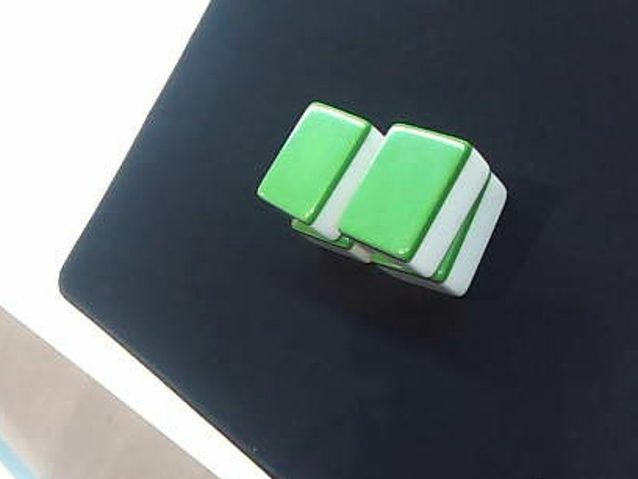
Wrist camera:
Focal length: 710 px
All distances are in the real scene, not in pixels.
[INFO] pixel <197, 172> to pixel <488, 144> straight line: 16.2 cm.
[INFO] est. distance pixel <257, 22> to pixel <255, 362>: 19.6 cm.
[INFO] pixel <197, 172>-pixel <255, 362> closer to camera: Pixel <255, 362>.
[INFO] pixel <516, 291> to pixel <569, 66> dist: 8.8 cm.
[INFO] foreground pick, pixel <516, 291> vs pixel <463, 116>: Pixel <516, 291>.
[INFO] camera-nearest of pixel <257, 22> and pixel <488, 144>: Pixel <488, 144>.
